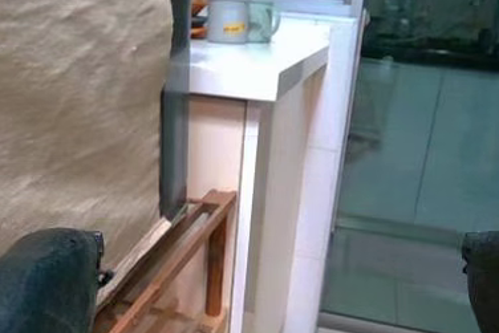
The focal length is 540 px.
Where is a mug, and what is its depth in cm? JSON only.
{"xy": [227, 13], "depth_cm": 91.9}
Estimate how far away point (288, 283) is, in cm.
117.0
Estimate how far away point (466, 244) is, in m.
0.10
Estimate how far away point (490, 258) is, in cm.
9.2
